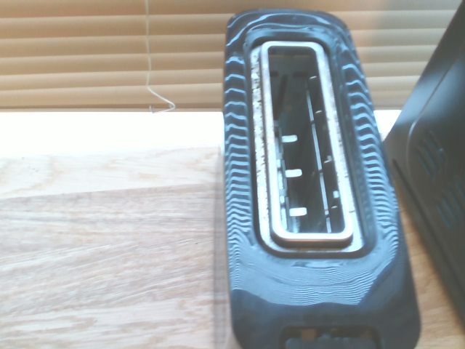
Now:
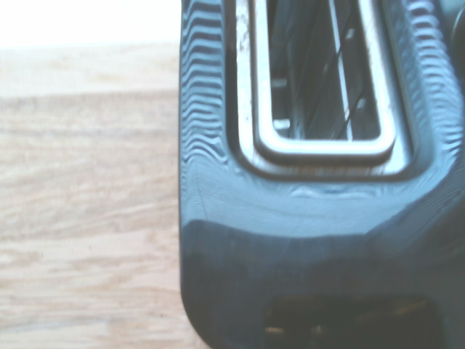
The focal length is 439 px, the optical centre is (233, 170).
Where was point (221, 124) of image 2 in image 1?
[249, 222]
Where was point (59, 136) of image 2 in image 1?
[108, 223]
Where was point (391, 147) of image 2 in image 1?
[351, 236]
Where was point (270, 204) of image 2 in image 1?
[280, 271]
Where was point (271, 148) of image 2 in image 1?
[280, 237]
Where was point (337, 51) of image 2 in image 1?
[319, 169]
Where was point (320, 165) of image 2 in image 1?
[309, 247]
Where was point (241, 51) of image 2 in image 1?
[258, 175]
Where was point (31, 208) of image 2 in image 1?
[87, 281]
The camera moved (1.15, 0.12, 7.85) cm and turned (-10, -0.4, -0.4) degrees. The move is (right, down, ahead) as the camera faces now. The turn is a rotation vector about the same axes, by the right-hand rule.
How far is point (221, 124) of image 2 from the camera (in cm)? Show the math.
Match in image 1: (249, 222)
Lens distortion: small
With the camera's turn undone = (249, 222) rotated by (10, 0.4, 0.4) degrees = (252, 145)
Parallax in x = 252 - 221 = 31 px
Pixels from centre = 252 - 233 = 19 px
Depth = (focal length * move right - pixels from centre * move ahead) / parallax = (439 * 1.15 - 19 * 7.85) / 31 = (504.85 - 149.15) / 31 = 355.7 / 31 = 11.5 cm
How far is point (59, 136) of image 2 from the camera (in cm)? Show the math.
Match in image 1: (108, 223)
Lens distortion: small
With the camera's turn undone = (108, 223) rotated by (10, 0.4, 0.4) degrees = (112, 145)
Parallax in x = 112 - 59 = 53 px
Pixels from centre = 112 - 233 = -121 px
Depth = (focal length * move right - pixels from centre * move ahead) / parallax = (439 * 1.15 - (-121) * 7.85) / 53 = (504.85 - (-949.85)) / 53 = 1454.7 / 53 = 27.4 cm
